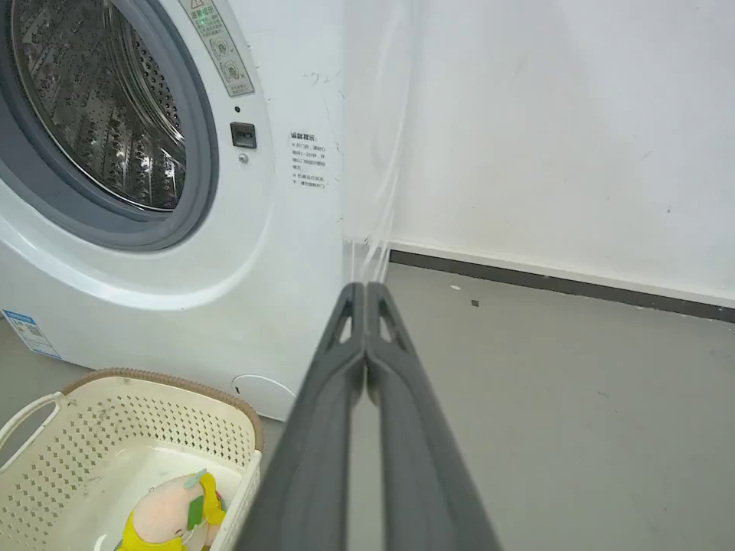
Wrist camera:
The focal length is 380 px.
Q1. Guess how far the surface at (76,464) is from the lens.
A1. Close to 51.8 centimetres.

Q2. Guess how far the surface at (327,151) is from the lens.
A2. Close to 31.0 centimetres.

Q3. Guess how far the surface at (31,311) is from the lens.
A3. Close to 58.5 centimetres.

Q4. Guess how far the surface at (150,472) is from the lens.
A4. Close to 55.4 centimetres.

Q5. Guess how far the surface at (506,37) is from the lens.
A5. Close to 65.5 centimetres.

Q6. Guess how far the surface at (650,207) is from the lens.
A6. Close to 77.3 centimetres.

